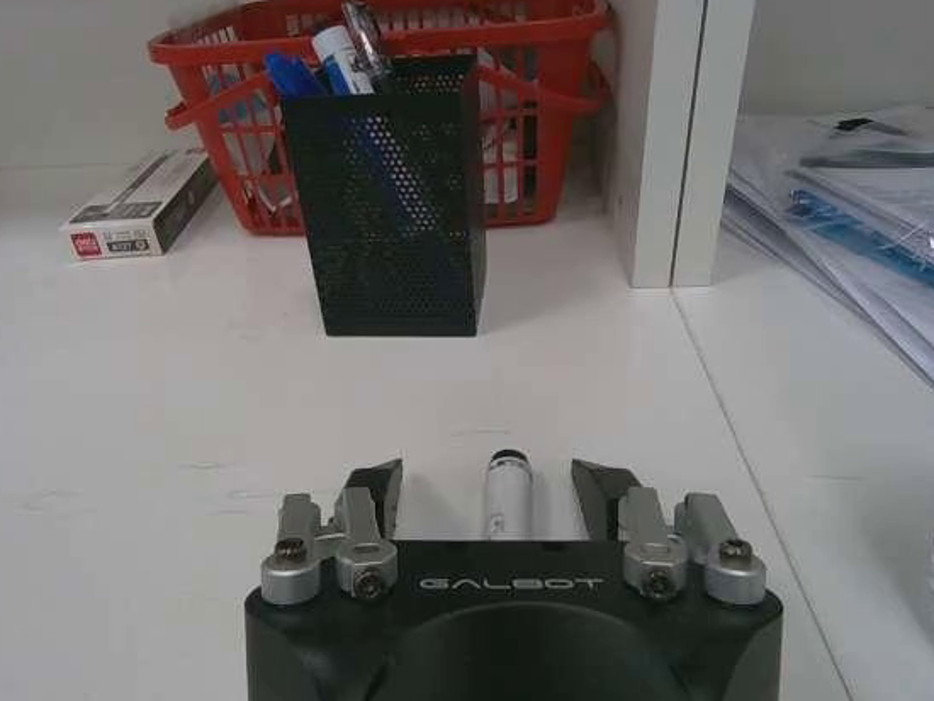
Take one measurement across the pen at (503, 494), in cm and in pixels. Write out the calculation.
Real span ≈ 1.5 cm
Edge pixels: (483, 494), (532, 494)
Span in the image = 532 − 483 = 49 px
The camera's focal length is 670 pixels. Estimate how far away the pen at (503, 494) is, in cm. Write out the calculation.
Distance from the camera = focal length × real span / span in the image = 670 × 1.5 / 49 = 20.5 cm
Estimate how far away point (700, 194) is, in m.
0.295
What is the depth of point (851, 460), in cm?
22.1
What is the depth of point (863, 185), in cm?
30.8
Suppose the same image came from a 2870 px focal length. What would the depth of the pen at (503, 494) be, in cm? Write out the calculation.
Distance from the camera = focal length × real span / span in the image = 2870 × 1.5 / 49 = 87.9 cm
